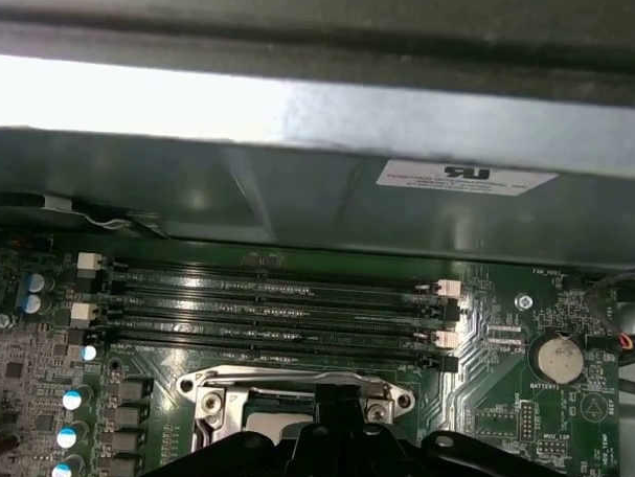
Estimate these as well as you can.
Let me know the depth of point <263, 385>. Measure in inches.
Roughly 6.8 in.
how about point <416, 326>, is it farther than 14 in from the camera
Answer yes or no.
no
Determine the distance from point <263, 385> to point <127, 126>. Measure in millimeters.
Looks like 154 mm.
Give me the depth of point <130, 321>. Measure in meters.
It's 0.177 m away.
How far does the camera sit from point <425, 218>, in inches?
Somewhere near 4.6 in.
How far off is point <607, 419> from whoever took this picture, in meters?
Its depth is about 0.182 m.
